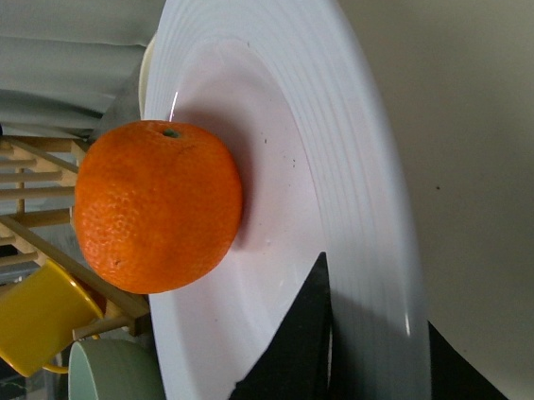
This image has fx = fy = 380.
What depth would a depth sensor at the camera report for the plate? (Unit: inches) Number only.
3.1

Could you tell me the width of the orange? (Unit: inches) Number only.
2.5

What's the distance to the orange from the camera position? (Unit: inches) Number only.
5.3

